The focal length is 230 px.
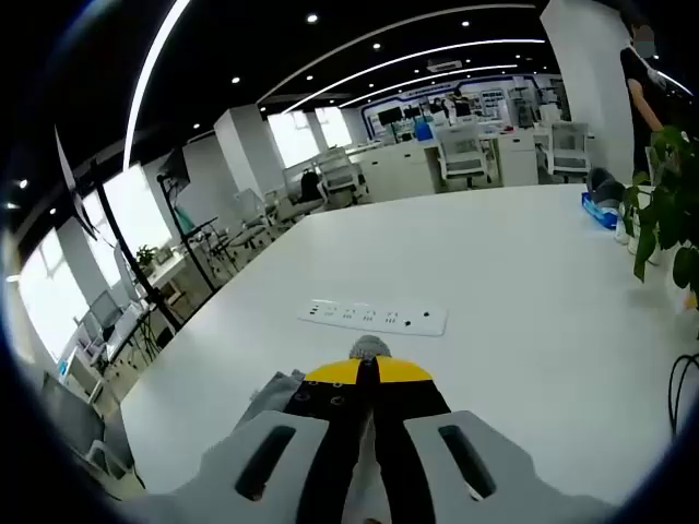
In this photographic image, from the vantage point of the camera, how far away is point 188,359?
0.425 m

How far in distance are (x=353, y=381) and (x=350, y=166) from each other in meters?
2.795

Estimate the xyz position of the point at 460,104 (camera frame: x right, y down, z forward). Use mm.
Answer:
(2457, -3730, 4494)

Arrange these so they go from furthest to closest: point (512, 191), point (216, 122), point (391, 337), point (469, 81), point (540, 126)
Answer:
point (469, 81), point (216, 122), point (540, 126), point (512, 191), point (391, 337)

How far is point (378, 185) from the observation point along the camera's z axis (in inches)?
105.76

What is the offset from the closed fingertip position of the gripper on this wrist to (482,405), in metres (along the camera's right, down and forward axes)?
(0.130, 0.122, 0.072)

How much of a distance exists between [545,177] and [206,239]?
3.625 meters

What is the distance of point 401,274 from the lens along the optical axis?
480 mm

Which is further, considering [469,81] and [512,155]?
[469,81]

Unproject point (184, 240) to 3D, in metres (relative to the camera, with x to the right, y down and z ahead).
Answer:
(-1.443, -0.107, 1.472)

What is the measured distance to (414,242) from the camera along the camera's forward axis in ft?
1.886

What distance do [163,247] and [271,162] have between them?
2730mm

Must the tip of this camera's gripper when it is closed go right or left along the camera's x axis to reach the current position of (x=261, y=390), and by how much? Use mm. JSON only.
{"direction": "left", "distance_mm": 179}

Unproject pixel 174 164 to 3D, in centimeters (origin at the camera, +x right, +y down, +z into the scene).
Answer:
(-149.3, -71.5, 128.4)

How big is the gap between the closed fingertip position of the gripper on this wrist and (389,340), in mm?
231

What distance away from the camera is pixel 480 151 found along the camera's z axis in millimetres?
1957

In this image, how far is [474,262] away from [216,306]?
73.8 centimetres

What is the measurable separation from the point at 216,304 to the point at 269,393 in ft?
1.551

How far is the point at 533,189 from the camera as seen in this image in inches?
24.08

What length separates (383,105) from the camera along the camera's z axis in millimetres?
5631

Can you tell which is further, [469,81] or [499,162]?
[469,81]

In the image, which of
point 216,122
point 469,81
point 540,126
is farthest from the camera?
point 469,81

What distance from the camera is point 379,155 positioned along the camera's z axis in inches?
98.23

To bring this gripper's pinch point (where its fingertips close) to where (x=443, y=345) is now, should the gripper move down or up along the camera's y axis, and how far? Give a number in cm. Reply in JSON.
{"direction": "down", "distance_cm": 7.6}

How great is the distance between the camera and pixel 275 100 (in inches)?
168.22

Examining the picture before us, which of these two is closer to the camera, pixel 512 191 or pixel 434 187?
pixel 512 191

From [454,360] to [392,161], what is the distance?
249.2 cm
